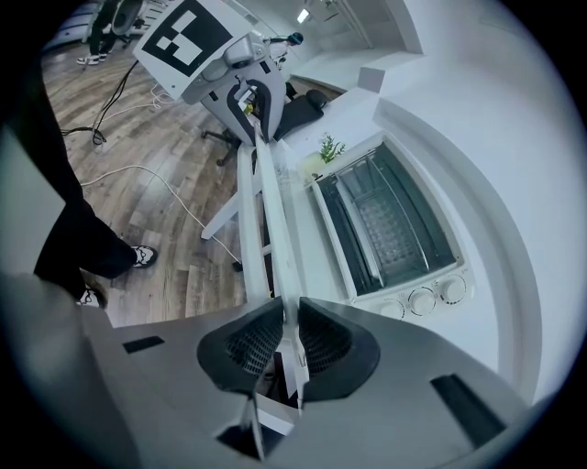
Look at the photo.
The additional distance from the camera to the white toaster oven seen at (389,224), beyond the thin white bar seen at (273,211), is 0.299 metres.
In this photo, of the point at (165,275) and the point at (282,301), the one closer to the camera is the point at (282,301).
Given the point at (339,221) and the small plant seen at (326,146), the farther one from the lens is the small plant seen at (326,146).
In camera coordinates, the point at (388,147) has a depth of 0.265 metres.
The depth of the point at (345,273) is 0.280 metres.
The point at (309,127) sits 1.101 metres from the camera.
